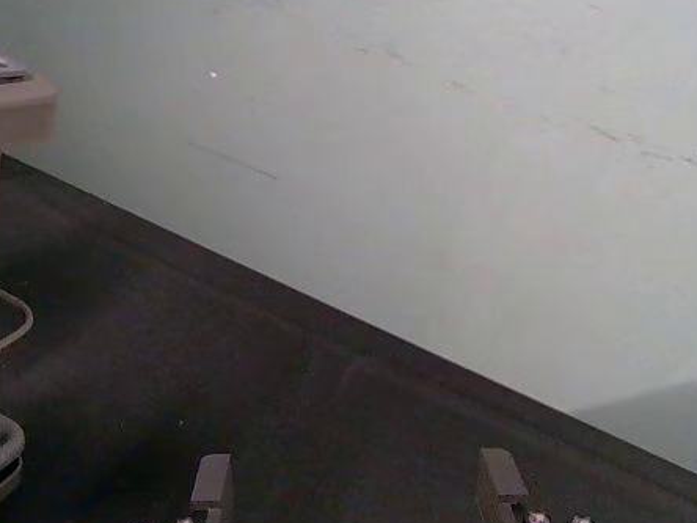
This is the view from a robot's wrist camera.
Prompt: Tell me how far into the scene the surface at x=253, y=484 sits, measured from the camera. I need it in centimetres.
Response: I'd say 28.6 centimetres.

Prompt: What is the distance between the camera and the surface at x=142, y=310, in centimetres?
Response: Maybe 36.3 centimetres.

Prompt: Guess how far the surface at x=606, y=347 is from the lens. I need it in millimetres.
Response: I'd say 719 millimetres.

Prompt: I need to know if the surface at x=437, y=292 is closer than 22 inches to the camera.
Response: no

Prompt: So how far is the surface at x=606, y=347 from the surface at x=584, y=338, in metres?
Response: That's roughly 0.026 metres.

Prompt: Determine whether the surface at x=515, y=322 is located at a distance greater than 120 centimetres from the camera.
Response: no

